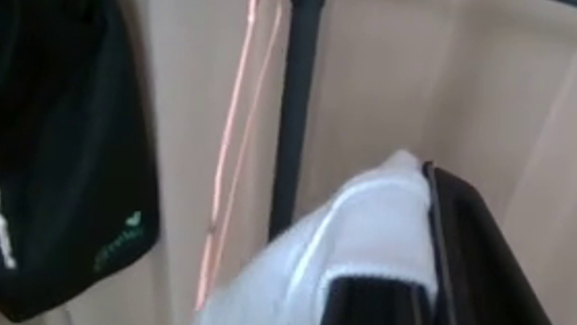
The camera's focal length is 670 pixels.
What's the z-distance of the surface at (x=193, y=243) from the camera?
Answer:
Approximately 40.5 inches
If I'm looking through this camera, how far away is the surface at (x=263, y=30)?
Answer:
Approximately 31.8 inches
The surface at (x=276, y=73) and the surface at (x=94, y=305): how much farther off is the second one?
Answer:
Approximately 13.5 inches
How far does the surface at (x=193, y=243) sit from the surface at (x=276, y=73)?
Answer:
Approximately 12.5 inches
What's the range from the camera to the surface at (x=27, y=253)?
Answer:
Approximately 30.2 inches
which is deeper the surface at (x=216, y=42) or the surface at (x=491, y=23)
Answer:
The surface at (x=216, y=42)
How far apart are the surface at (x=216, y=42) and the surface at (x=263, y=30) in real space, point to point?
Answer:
Approximately 2.4 inches
